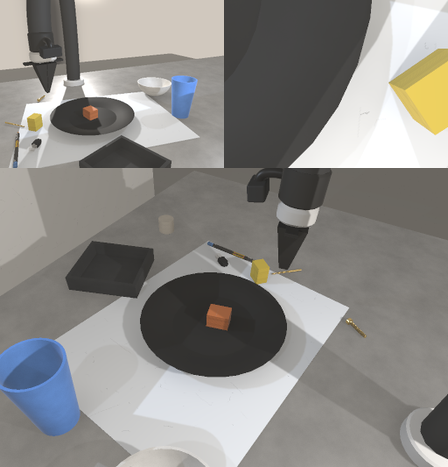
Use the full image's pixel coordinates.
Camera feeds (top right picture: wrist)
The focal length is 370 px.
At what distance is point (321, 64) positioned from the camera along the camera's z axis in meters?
0.17

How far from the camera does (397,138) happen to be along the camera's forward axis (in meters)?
0.19

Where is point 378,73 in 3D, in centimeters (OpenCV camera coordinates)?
(2.1, -0.5, 18.6)

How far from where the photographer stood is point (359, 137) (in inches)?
7.44

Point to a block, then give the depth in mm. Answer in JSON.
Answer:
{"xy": [442, 88], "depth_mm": 152}

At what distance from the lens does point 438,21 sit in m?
0.19

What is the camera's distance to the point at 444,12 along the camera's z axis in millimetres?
185

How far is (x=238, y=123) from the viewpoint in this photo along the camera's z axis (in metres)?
0.17

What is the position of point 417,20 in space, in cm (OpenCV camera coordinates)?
(3.9, -3.1, 18.5)

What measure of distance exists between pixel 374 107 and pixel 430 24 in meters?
0.05

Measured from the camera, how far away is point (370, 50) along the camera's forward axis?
185 mm

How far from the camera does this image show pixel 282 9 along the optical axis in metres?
0.17
